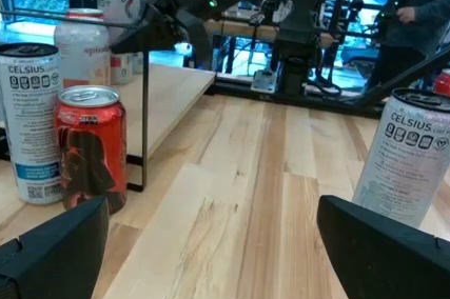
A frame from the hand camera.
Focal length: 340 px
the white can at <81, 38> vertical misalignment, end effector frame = Up by 0.046 m.
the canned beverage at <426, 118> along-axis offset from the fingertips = 0.150 m.
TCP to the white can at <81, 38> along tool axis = 0.285 m.
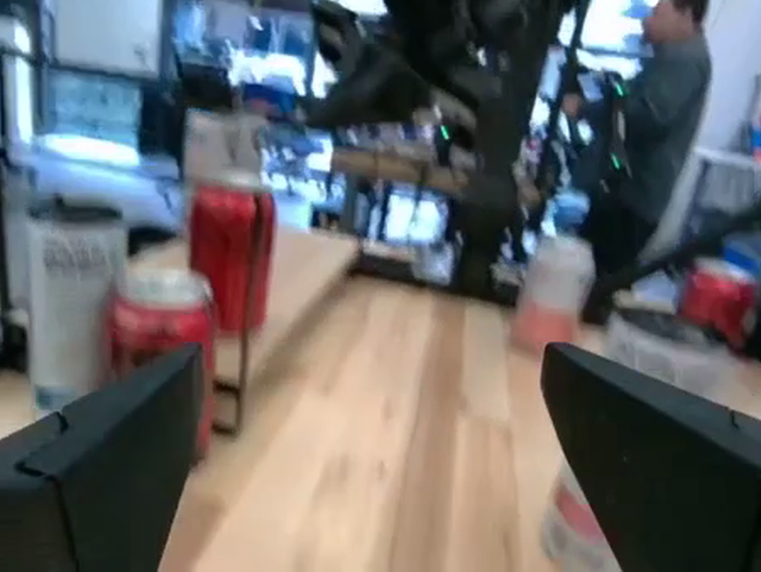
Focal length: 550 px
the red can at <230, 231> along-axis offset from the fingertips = 0.278 m.
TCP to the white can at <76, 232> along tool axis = 0.195 m.
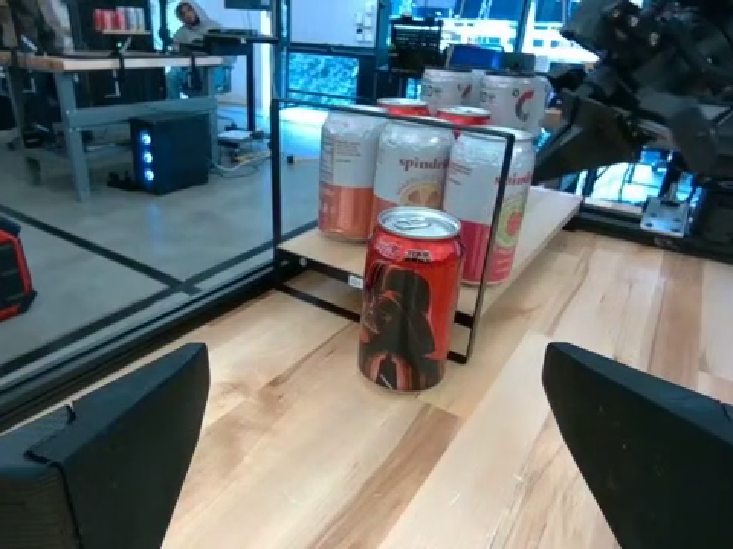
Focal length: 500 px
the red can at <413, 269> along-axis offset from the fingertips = 0.192 m.
